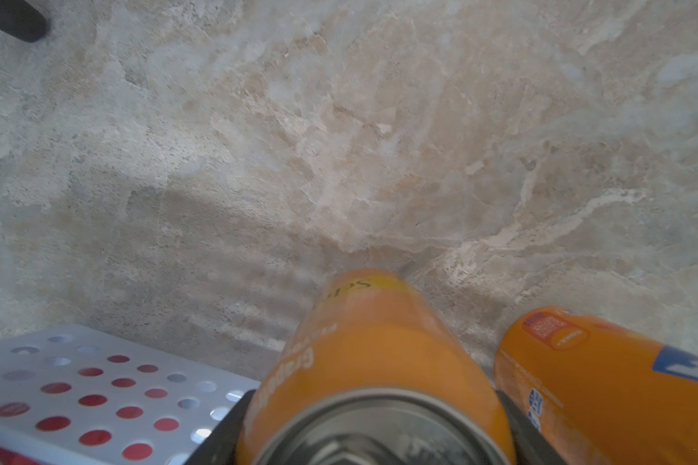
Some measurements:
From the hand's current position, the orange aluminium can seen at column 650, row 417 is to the right.
